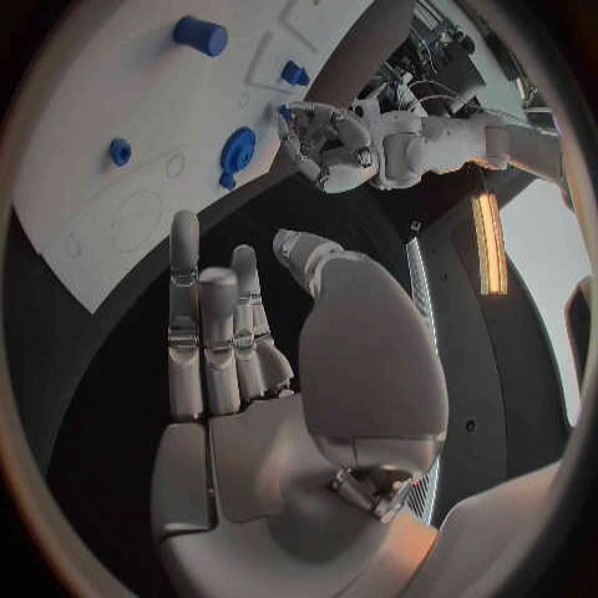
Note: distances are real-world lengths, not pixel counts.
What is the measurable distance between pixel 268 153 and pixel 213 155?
6.48 inches

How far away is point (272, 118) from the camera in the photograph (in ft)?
0.68

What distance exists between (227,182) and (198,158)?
6.7 centimetres

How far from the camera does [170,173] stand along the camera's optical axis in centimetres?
12.4

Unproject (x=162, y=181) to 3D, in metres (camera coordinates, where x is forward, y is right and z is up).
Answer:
(0.121, -0.132, 0.094)

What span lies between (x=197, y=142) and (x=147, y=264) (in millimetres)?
169

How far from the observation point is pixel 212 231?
1.034 ft

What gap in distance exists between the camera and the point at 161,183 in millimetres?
121

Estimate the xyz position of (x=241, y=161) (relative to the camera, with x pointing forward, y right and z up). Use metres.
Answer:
(0.198, -0.075, 0.154)

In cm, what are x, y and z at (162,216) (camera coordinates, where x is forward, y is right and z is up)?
(15.1, -15.5, 7.8)

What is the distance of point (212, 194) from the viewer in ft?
0.73

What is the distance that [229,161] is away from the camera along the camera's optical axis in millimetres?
186

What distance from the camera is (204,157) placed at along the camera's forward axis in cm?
15.4

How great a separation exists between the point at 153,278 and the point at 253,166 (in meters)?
0.24

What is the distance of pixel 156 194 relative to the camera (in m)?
0.12

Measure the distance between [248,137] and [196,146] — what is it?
0.08 m

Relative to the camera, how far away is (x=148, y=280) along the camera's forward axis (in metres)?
0.21
